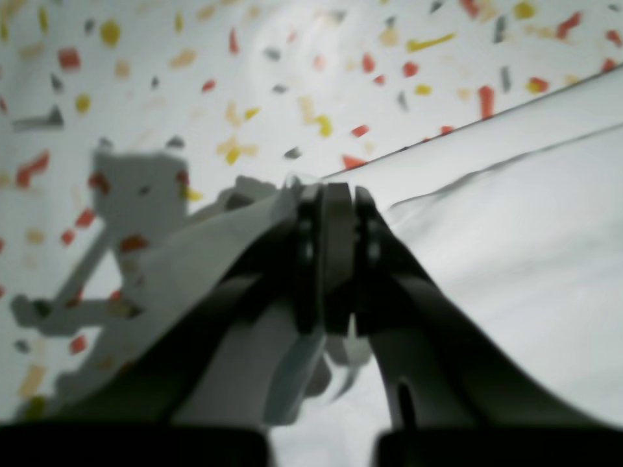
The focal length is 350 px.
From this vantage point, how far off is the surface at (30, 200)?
About 19.4 centimeters
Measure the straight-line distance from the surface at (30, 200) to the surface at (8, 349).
About 7.8 centimeters
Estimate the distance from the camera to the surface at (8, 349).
About 19.1 centimeters
